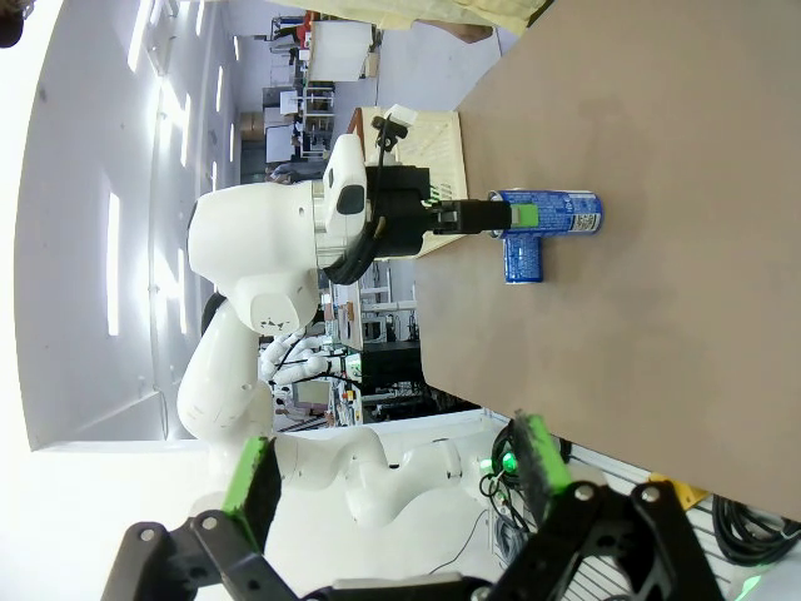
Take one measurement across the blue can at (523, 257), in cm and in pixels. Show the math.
Physical span: about 5.1 cm
Endpoints: (505, 258), (541, 257)
Apparent span = sqrt((541 - 505)^2 + (258 - 257)^2) = 36 px
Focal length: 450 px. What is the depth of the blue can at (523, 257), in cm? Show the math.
Distance = focal length * physical span / apparent span = 450 * 5.1 / 36 = 63.8 cm
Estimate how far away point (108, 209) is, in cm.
281.2
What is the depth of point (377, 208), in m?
0.42
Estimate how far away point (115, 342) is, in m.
2.90
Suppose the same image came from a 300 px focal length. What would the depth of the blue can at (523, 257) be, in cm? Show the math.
Distance = focal length * physical span / apparent span = 300 * 5.1 / 36 = 42.5 cm
